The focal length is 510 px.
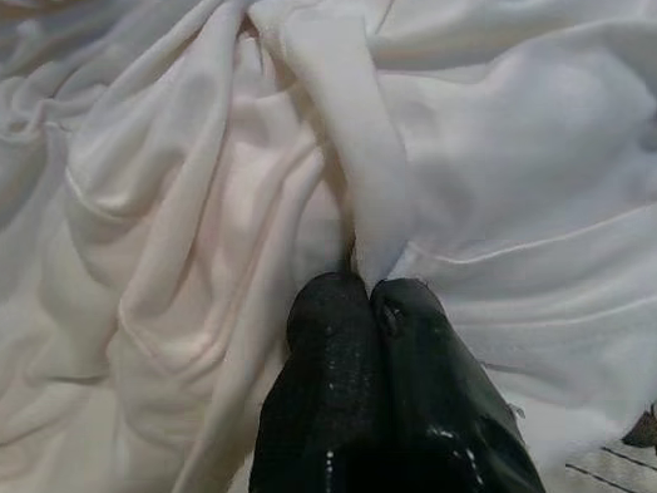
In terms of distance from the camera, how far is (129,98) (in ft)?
0.403

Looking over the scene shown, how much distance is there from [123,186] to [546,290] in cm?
9.3

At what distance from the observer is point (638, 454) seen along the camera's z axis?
0.334 ft

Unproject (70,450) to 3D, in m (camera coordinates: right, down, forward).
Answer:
(-0.066, 0.052, 0.128)

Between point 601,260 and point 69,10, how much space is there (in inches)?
5.66

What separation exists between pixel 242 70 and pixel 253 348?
0.197 ft

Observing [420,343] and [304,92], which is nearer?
[420,343]

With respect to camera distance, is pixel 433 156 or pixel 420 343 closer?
pixel 420 343

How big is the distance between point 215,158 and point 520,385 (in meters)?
0.078

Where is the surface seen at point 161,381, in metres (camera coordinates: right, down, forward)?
(-0.033, 0.027, 0.102)

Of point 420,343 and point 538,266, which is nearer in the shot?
point 420,343

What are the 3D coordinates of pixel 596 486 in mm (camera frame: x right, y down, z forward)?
(54, 48, 102)

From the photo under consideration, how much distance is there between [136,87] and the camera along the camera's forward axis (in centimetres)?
12.3

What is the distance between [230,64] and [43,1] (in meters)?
0.062

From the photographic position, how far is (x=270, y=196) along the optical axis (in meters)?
0.098

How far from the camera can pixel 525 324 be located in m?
0.106

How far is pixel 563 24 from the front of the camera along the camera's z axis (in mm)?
106

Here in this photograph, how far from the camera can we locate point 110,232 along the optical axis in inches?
4.38

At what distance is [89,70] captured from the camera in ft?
0.445

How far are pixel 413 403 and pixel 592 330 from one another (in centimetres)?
6.3

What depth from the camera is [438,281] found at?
10.3 cm
